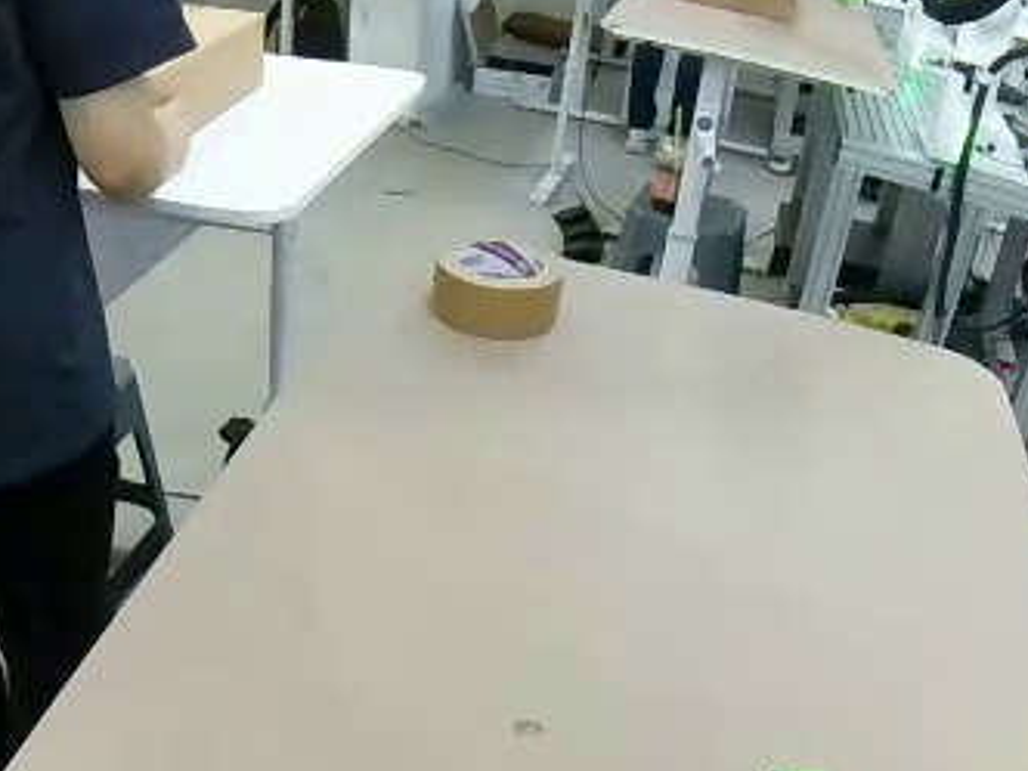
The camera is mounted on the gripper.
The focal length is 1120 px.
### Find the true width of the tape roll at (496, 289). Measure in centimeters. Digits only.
10.8

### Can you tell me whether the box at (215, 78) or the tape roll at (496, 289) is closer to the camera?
tape roll

